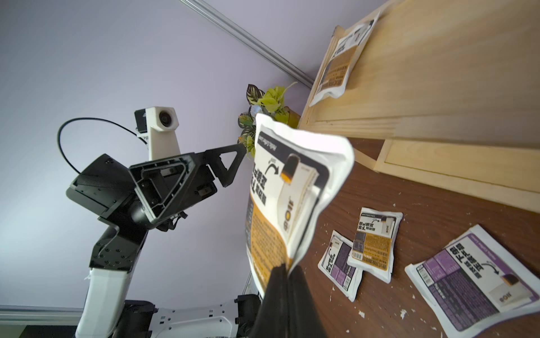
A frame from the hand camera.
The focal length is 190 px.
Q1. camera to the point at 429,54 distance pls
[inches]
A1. 6.8 inches.

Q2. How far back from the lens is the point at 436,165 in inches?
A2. 12.3 inches from the camera.

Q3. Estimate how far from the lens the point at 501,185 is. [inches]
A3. The depth is 9.5 inches.

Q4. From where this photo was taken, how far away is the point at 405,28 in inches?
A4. Its depth is about 8.1 inches.

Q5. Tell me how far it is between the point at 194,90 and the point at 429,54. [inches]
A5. About 27.1 inches.

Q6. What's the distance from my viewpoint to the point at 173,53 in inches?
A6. 25.1 inches.

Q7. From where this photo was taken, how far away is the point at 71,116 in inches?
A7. Maybe 22.7 inches.

